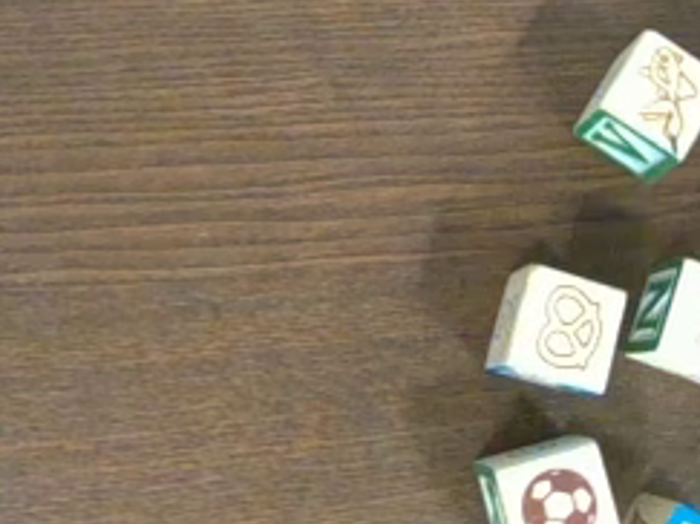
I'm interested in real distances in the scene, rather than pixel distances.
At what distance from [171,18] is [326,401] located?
0.428 ft

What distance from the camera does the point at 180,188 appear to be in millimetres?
293

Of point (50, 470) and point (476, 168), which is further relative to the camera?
point (476, 168)

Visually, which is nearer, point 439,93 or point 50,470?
point 50,470

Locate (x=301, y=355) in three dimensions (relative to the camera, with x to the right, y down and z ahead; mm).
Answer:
(-14, 28, 288)

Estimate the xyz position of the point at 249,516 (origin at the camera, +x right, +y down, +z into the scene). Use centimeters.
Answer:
(-2.9, 7.5, 28.0)

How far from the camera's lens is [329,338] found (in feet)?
0.948

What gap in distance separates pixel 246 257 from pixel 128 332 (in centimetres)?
4.1

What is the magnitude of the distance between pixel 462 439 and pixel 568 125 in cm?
10.8

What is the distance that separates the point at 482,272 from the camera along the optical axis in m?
0.295

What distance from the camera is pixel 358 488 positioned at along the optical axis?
0.283 metres

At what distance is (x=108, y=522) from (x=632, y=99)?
0.198 m

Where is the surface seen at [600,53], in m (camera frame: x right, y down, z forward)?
(0.084, -0.070, 0.308)

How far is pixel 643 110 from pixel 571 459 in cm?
10.4

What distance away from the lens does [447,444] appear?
28.6cm

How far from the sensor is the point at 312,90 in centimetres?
30.0

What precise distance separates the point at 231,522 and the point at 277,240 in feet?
0.280

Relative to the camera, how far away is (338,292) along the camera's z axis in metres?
0.291

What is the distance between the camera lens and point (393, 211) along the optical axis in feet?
0.971

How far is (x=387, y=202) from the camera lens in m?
0.296
